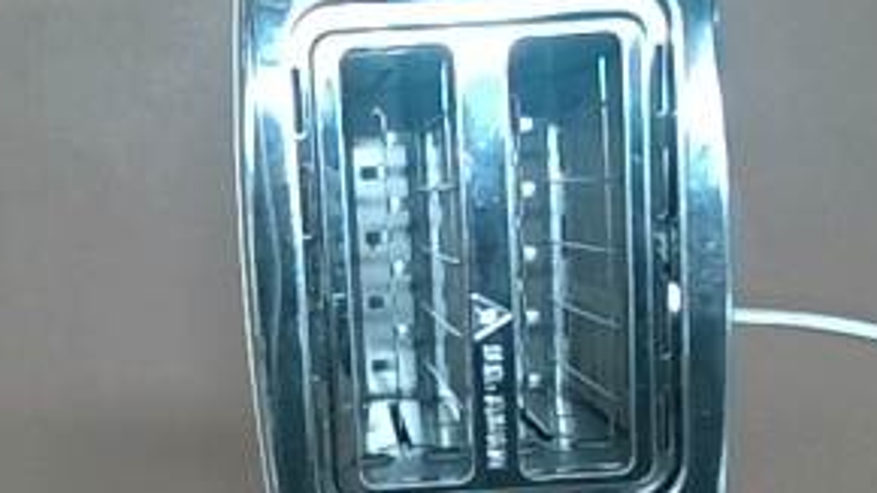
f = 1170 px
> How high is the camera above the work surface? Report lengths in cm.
approximately 56 cm
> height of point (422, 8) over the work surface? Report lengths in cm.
approximately 18 cm
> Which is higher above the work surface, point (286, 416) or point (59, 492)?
point (286, 416)
